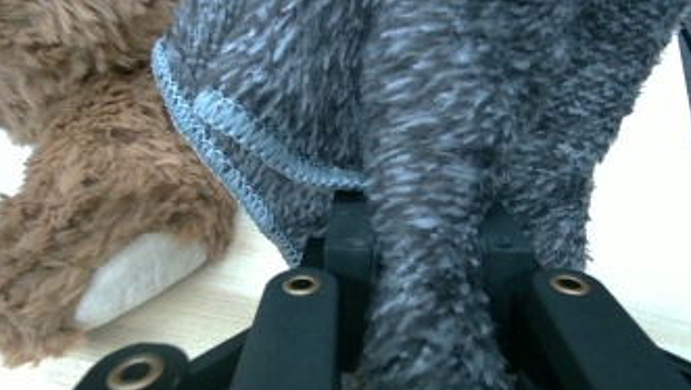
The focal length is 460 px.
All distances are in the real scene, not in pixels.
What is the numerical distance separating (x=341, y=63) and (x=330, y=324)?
0.048 m

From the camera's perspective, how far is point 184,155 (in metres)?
0.172

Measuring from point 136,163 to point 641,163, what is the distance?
210mm

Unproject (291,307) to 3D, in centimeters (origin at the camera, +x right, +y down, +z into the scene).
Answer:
(-0.8, 1.7, 6.8)

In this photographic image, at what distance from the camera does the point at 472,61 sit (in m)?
0.076

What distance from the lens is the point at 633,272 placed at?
0.175 meters

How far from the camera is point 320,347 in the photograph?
59 mm

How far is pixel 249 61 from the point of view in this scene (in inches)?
3.34

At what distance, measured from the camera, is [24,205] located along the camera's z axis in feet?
0.511

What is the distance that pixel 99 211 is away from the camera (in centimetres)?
15.8

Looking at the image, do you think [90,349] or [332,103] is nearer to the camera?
[332,103]

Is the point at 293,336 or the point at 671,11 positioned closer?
the point at 293,336

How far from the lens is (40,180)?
0.528 feet

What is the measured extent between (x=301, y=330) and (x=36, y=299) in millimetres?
134

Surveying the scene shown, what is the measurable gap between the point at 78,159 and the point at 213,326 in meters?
0.078

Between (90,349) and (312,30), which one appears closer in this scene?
(312,30)

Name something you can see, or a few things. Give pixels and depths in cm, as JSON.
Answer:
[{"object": "cloth", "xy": [451, 101], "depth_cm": 7.7}]

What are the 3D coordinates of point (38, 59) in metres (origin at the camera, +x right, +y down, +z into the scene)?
(-0.110, -0.049, 0.167)
